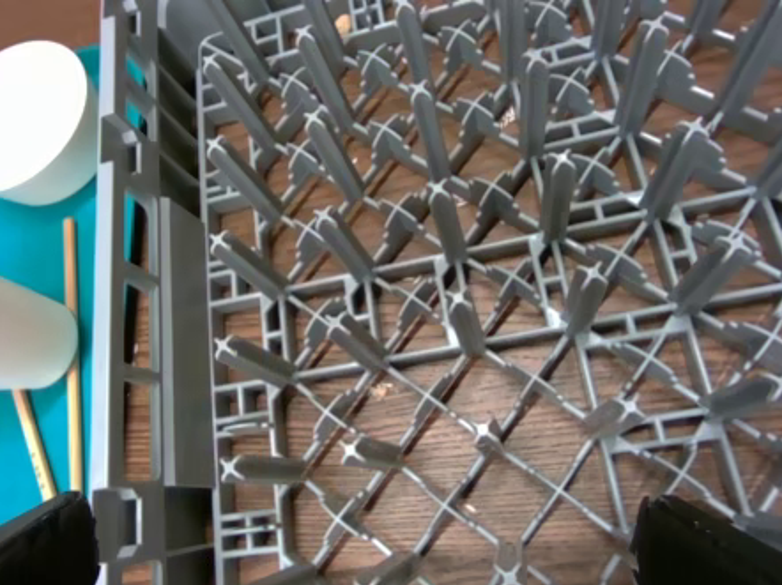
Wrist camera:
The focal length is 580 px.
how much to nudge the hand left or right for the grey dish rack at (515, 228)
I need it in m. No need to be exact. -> right by 0.08 m
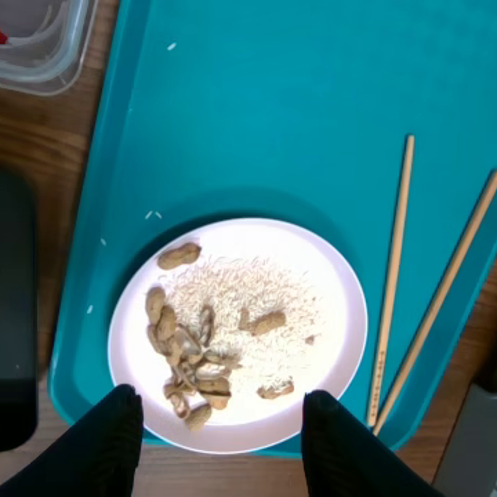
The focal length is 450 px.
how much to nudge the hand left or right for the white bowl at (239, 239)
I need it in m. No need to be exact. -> right by 0.01 m
